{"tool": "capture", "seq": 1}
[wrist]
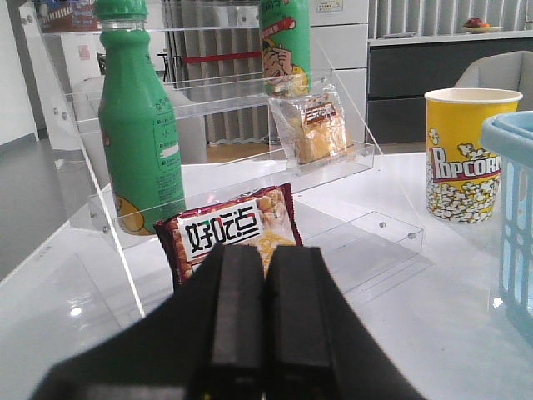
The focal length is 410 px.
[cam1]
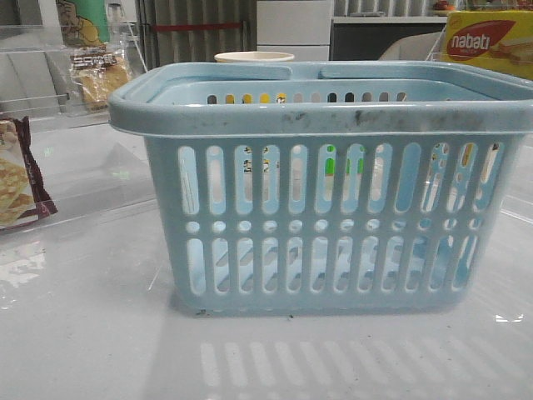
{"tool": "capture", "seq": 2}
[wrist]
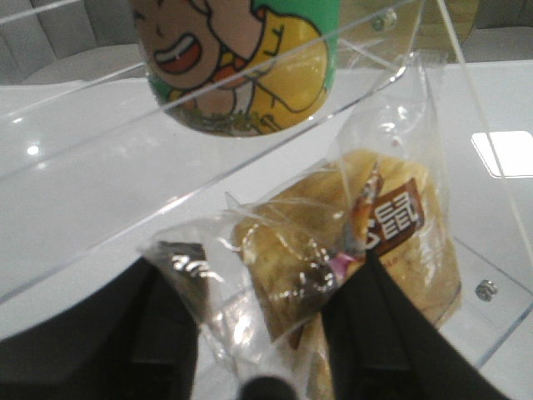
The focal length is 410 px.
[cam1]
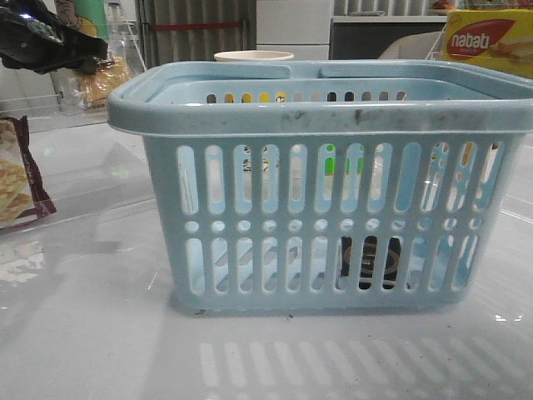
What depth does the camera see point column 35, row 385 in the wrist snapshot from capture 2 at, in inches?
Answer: 2.4 inches.
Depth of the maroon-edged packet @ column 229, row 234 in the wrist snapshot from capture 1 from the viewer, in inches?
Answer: 14.6 inches.
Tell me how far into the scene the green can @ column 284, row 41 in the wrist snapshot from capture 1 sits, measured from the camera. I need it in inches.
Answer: 20.1 inches.
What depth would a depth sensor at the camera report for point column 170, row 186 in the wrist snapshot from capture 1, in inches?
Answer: 14.9 inches.
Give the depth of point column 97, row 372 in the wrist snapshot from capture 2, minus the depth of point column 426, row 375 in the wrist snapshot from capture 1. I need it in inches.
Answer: -10.6 inches.
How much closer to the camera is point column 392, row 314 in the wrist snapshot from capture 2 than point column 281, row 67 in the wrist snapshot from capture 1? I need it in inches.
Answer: 17.2 inches.
